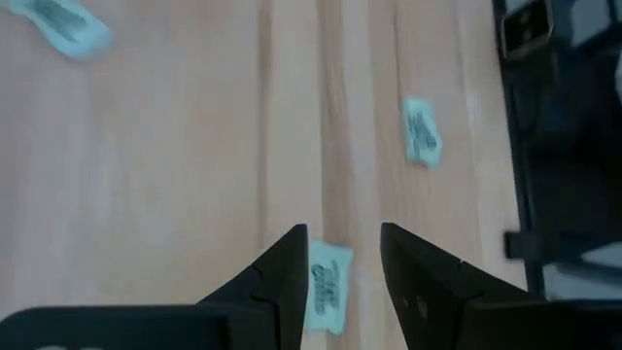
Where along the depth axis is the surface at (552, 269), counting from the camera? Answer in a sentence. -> The distance between the lens and the surface at (552, 269) is 0.290 metres.
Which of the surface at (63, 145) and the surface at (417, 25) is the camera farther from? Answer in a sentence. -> Between the surface at (63, 145) and the surface at (417, 25), the one lying at greater depth is the surface at (417, 25).
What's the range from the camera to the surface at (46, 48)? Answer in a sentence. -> The surface at (46, 48) lies at roughly 0.205 metres from the camera.
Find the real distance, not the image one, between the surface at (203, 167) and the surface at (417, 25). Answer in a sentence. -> The Euclidean distance from the surface at (203, 167) to the surface at (417, 25) measures 0.235 metres.
